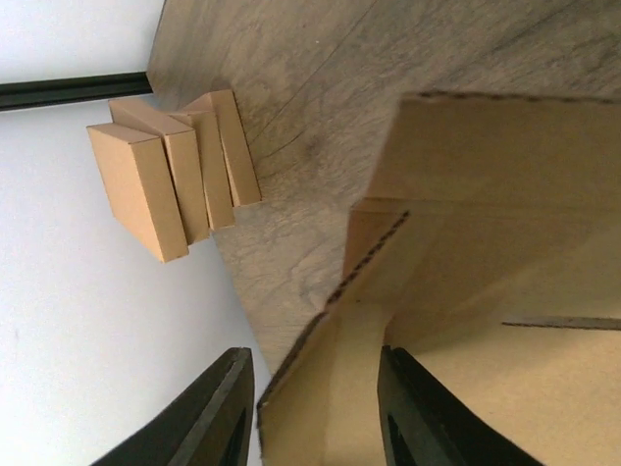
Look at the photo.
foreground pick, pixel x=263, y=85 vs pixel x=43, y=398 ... pixel x=263, y=85
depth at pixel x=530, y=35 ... 19.4 centimeters
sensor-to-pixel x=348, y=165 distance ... 33.0 centimeters
